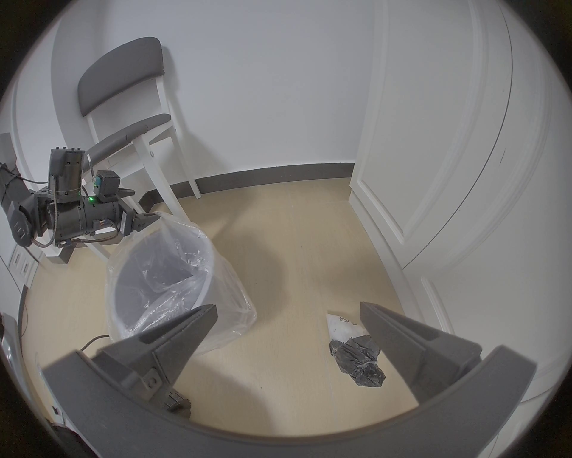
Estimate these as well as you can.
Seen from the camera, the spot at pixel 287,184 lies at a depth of 79.3 centimeters.
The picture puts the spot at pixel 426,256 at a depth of 27.1 centimeters.
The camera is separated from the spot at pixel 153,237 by 26.5 centimeters.
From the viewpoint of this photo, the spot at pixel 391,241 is 39.8 centimeters away.
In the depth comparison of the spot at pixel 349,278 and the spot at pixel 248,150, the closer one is the spot at pixel 349,278.
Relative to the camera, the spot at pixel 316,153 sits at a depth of 70.7 centimeters.
